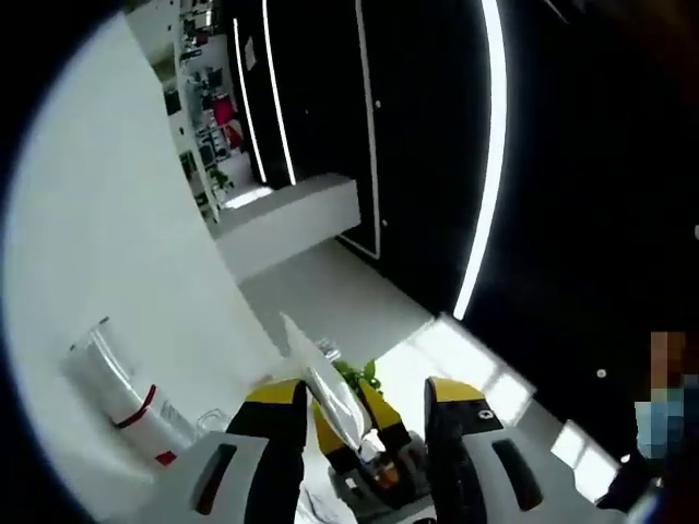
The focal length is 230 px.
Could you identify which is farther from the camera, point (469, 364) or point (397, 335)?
point (397, 335)

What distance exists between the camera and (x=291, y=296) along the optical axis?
292.7cm

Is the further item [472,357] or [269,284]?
[269,284]

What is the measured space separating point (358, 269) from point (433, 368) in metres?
1.634

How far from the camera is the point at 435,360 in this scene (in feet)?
7.299

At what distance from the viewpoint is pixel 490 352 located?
88.18 inches

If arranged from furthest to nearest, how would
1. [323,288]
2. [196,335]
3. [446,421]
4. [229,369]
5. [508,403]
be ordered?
[323,288]
[508,403]
[229,369]
[196,335]
[446,421]

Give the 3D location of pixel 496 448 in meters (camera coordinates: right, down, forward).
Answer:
(0.040, 0.050, 0.044)

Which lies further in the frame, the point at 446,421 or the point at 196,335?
the point at 196,335

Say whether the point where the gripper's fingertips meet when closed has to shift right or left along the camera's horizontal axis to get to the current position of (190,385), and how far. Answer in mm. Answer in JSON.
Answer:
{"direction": "left", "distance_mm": 185}

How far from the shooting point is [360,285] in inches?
117.51

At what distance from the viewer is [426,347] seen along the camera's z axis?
7.643 feet

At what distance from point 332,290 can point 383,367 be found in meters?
1.204

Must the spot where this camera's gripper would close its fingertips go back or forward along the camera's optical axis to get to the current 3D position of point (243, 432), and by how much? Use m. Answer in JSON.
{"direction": "back", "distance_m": 0.064}

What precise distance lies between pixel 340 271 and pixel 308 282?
0.456 meters

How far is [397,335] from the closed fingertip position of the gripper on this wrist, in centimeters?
252.3

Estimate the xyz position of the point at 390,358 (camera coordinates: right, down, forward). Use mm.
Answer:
(308, 856, 2257)

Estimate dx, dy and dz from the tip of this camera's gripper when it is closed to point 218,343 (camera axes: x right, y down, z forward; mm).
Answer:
(-292, 92, 278)

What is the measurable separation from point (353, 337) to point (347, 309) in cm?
37.7

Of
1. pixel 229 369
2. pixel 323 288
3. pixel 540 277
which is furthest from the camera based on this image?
pixel 323 288

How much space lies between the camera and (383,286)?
9.714 ft

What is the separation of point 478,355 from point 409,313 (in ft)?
3.205

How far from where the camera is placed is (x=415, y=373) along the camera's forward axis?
83.84 inches

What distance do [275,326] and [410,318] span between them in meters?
1.637

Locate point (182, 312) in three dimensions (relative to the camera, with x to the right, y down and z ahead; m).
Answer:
(-0.287, 0.061, 0.290)

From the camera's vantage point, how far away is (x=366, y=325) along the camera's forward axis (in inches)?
103.91

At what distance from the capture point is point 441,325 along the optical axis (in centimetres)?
249.5
